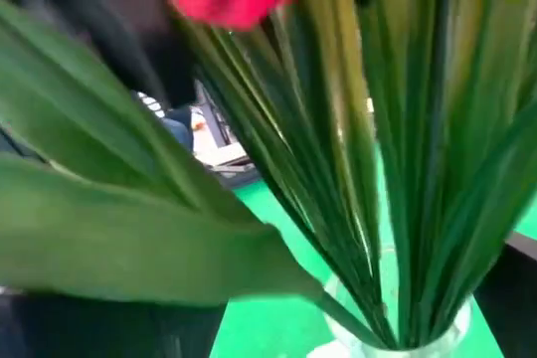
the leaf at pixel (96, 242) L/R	left
